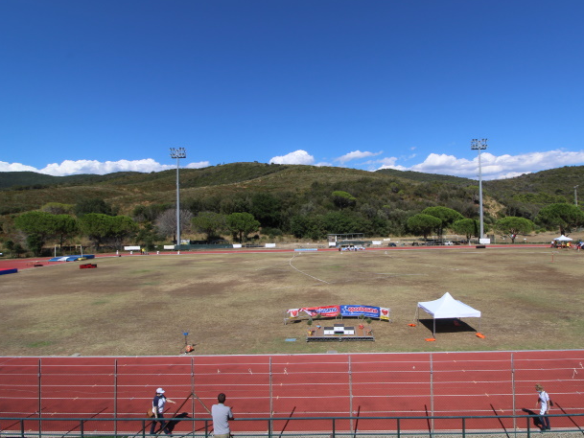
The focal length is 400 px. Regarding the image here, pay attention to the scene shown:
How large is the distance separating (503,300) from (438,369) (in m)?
14.2

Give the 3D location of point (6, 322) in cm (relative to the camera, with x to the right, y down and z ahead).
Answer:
(-1678, 614, 2424)

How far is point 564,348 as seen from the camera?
16.0 meters

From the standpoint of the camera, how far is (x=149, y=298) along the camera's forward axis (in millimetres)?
30359

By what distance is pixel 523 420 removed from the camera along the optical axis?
36.1 feet

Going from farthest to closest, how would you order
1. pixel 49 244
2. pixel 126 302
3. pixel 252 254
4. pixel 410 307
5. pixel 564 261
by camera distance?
pixel 49 244 > pixel 252 254 > pixel 564 261 > pixel 126 302 > pixel 410 307

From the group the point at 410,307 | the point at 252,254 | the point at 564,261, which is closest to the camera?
the point at 410,307

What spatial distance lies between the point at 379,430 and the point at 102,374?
10656 mm

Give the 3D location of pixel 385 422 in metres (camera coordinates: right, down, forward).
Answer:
(2.77, 6.04, 11.54)

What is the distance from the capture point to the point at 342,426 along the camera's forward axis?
443 inches

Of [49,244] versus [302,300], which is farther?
[49,244]

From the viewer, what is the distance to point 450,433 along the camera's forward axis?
9.67 m

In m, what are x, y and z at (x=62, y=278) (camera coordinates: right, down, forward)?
(-24.41, 6.43, 43.66)

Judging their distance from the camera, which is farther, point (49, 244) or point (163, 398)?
point (49, 244)

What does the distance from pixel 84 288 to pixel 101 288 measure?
1323 mm

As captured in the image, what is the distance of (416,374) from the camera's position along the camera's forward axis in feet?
45.8

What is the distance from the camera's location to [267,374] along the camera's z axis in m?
14.6

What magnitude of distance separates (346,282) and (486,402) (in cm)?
2289

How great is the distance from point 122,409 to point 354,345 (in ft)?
31.2

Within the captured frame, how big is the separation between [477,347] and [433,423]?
23.6 ft

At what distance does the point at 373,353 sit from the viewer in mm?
16080

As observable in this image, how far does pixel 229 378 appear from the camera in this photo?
47.6 feet

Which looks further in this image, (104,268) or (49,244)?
(49,244)
